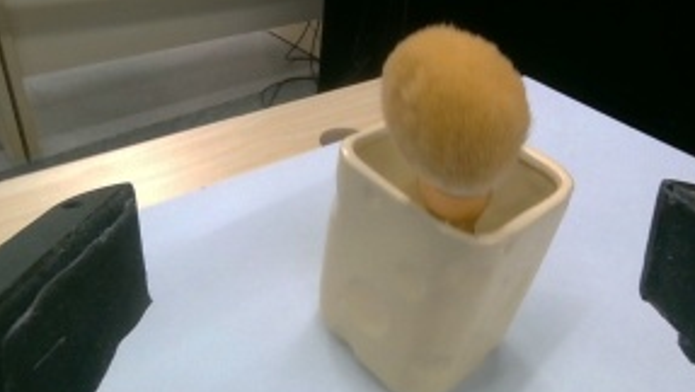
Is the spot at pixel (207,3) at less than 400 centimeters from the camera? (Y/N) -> Y
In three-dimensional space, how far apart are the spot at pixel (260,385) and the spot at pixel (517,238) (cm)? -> Approx. 13.7 centimeters
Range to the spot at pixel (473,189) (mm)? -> Approx. 155 millimeters
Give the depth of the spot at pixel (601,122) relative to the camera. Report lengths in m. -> Approx. 0.517 meters
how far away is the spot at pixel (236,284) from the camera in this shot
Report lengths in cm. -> Approx. 29.5 centimeters
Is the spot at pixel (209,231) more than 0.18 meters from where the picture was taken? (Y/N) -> Y
